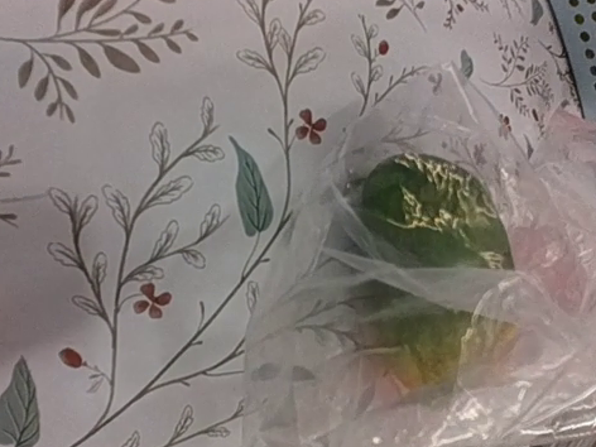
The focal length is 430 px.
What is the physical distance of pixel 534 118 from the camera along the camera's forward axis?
264 mm

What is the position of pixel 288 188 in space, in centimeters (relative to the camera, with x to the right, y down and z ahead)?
(-0.4, -1.3, 16.0)

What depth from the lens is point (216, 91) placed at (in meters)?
0.142

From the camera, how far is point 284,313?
0.149 meters

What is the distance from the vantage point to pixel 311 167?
0.165 m

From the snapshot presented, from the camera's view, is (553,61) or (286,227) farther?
(553,61)

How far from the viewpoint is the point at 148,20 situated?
0.417 feet

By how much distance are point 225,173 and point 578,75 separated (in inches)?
12.63

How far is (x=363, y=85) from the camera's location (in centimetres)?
17.7

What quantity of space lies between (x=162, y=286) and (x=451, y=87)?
17.2 cm

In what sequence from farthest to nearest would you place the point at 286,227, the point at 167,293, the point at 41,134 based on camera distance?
the point at 286,227
the point at 167,293
the point at 41,134

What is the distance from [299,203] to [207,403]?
82 millimetres

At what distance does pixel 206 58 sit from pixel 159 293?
81mm

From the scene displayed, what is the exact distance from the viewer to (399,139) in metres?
0.189

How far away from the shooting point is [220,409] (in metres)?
0.149

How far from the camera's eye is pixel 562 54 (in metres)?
0.294

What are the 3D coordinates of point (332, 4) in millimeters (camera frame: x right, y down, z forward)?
(14, -93, 167)

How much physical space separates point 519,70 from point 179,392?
0.900ft

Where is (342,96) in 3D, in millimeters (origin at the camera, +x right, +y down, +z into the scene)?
(18, -52, 172)

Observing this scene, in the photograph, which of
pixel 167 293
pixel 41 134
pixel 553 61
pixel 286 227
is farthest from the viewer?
pixel 553 61

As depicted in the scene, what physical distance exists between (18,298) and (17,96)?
6.1cm
